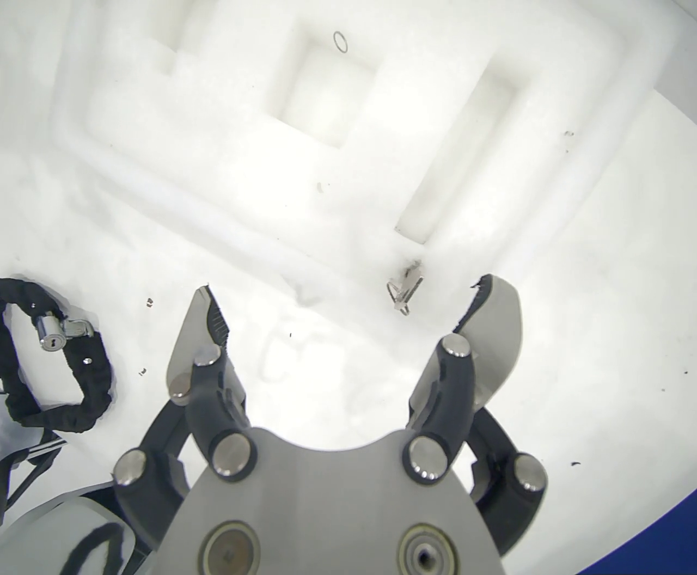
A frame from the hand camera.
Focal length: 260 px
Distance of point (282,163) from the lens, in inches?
5.9
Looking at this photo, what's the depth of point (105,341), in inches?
10.1
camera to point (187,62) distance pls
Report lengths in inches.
5.7
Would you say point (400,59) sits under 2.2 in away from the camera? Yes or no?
No
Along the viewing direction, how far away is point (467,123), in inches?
5.2
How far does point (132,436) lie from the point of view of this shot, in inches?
11.4
